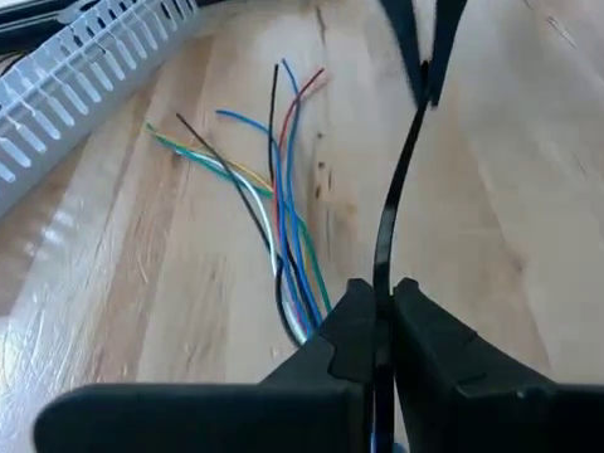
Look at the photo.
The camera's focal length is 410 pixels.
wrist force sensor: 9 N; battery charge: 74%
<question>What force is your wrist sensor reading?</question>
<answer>9 N</answer>
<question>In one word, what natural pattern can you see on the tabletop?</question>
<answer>Woodgrain</answer>
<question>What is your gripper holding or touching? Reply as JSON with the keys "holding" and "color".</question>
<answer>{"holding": "long thin flexible strip", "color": "black"}</answer>
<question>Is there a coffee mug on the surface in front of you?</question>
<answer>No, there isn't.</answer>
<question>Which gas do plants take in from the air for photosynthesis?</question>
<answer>Carbon dioxide</answer>
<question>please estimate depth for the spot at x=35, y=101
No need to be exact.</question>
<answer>Roughly 30 centimetres.</answer>
